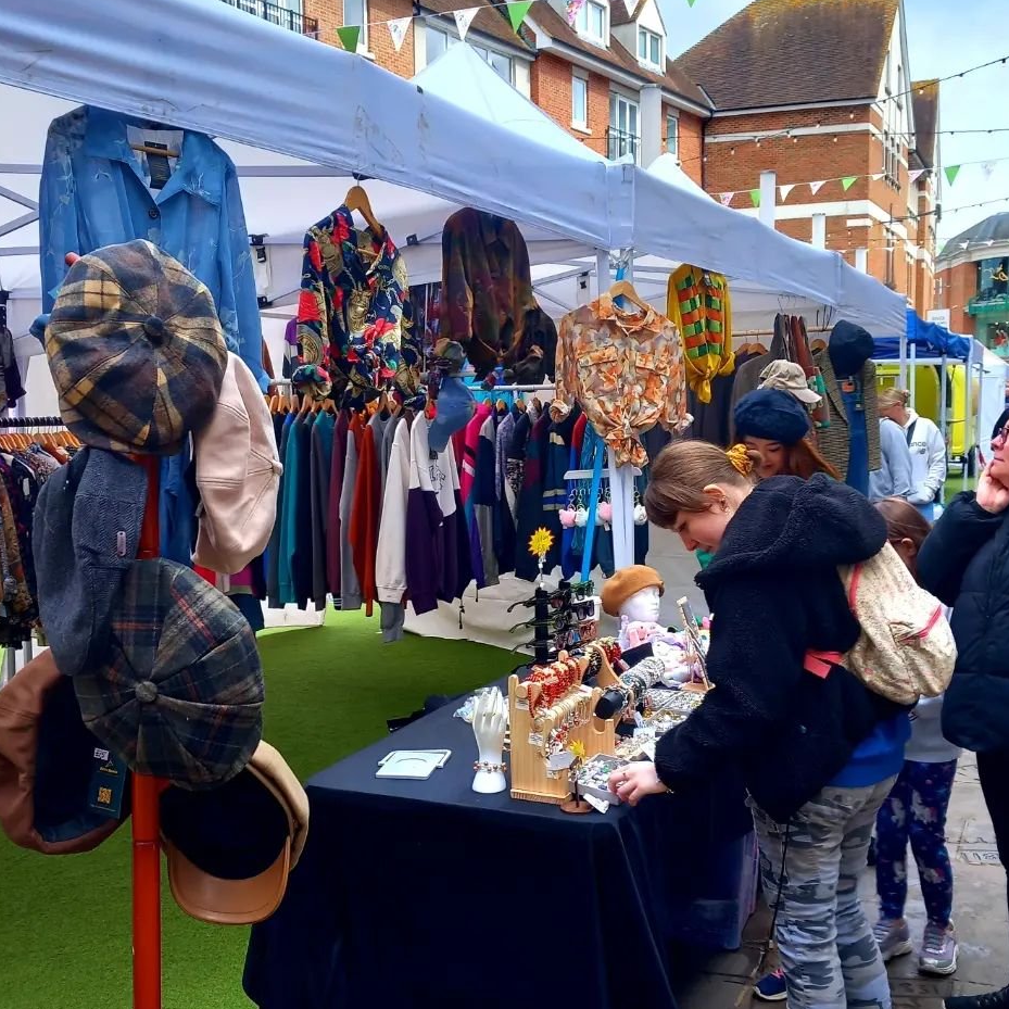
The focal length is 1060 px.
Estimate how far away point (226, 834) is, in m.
1.698
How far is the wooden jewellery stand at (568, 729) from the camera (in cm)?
217.8
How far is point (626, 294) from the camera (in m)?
3.823
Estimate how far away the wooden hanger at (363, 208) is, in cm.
353.9
